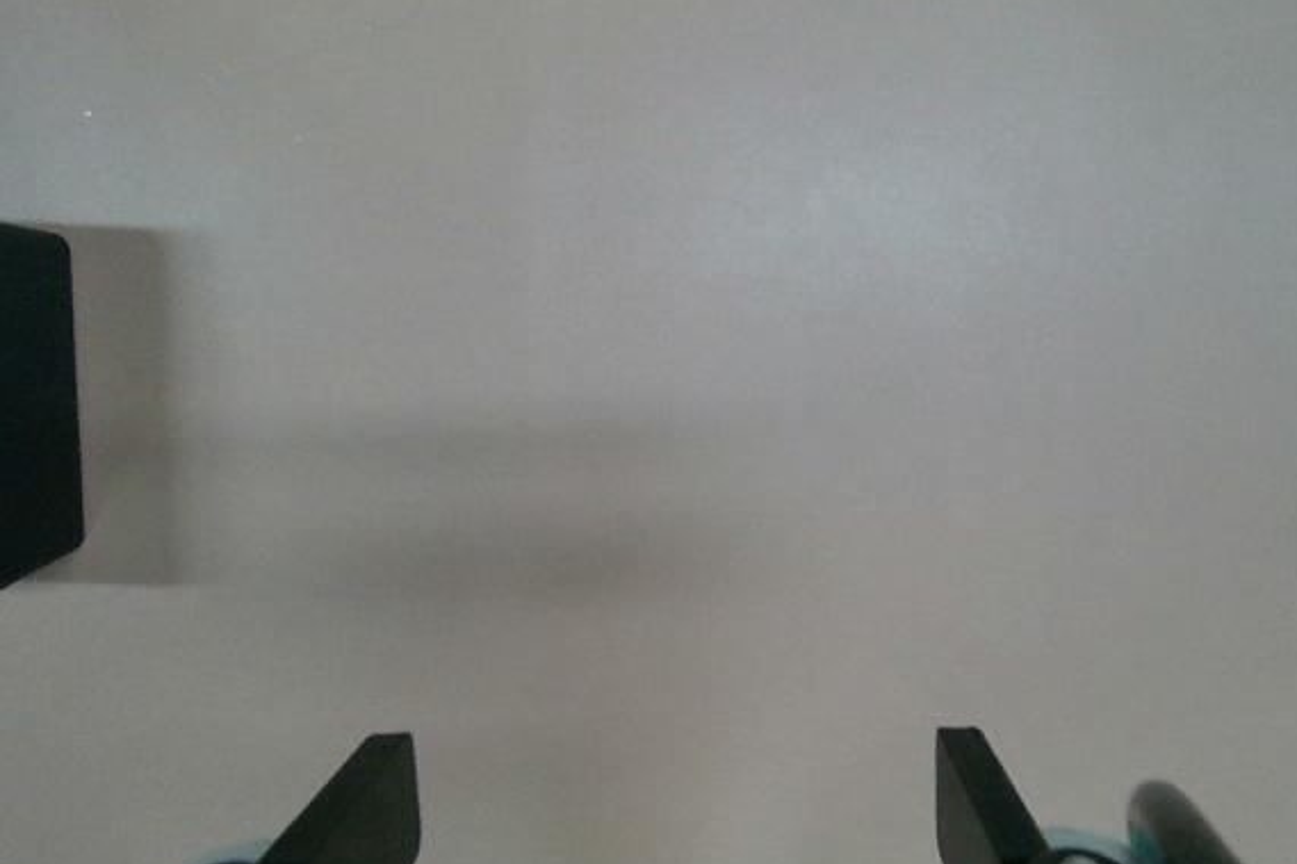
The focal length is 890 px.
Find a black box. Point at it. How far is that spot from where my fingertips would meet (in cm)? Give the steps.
Where the fingertips would meet: at (677, 744), depth ≈ 16.4 cm
Black box: at (42, 527), depth ≈ 57.4 cm
Ahead = object depth - fingertip depth = 57.4 - 16.4 = 41.0 cm
Right of the fingertips ≈ -44.5 cm
Down from the fingertips ≈ 0.9 cm
Straight-line distance = sqrt(ahead^2 + right^2 + down^2) = sqrt(41.0^2 + (-44.5)^2 + 0.9^2) = 60.5 cm
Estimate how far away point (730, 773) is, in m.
0.66
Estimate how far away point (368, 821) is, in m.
0.13
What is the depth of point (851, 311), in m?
0.61
